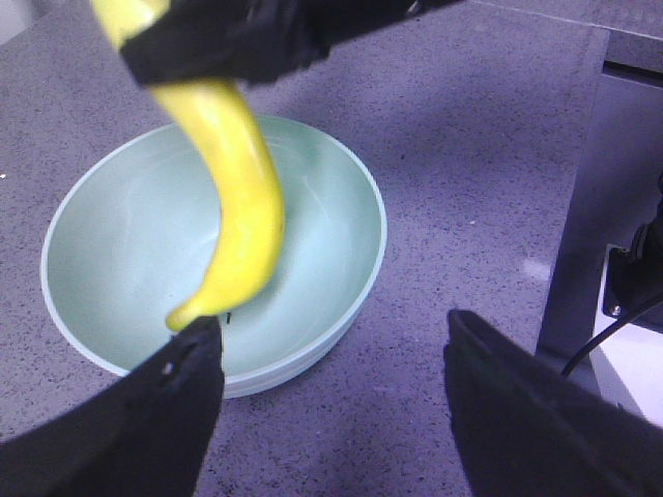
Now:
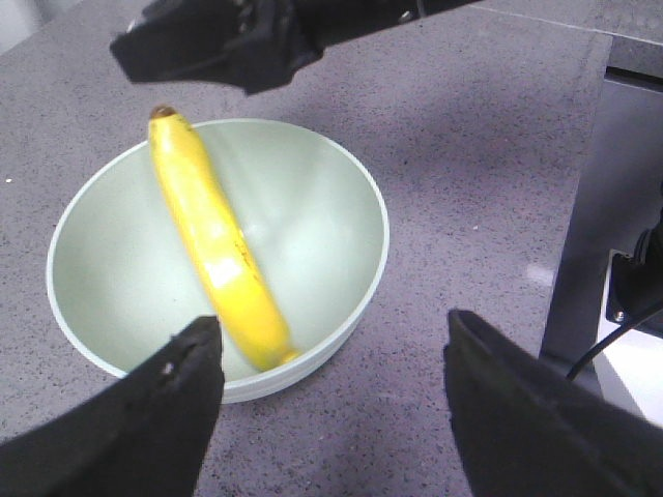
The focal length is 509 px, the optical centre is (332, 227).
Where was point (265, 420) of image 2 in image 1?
[262, 415]
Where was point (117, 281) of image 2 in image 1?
[113, 276]
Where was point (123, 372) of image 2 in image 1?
[120, 369]
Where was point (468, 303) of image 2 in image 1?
[465, 298]
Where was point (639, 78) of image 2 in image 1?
[636, 72]
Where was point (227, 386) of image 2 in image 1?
[226, 384]
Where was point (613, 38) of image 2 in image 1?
[611, 33]
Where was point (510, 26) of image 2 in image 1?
[507, 20]
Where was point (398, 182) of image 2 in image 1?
[395, 177]
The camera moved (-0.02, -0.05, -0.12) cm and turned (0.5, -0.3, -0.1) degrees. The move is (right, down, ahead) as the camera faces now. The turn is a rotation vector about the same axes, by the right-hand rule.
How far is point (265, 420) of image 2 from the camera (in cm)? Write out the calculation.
Same point in image 1: (262, 415)
Lens distortion: small
With the camera's turn undone = (262, 415) rotated by (-0.5, 0.3, 0.1) degrees = (264, 420)
Shift in x = 264 − 265 = -1 px, too small to triangulate
Depth by eye ≈ 32.3 cm
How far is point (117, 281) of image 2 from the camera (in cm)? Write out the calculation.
Same point in image 1: (113, 276)
Lens distortion: small
With the camera's turn undone = (113, 276) rotated by (-0.5, 0.3, 0.1) degrees = (116, 280)
Shift in x = 116 − 117 = -1 px, too small to triangulate
Depth by eye ≈ 33.0 cm
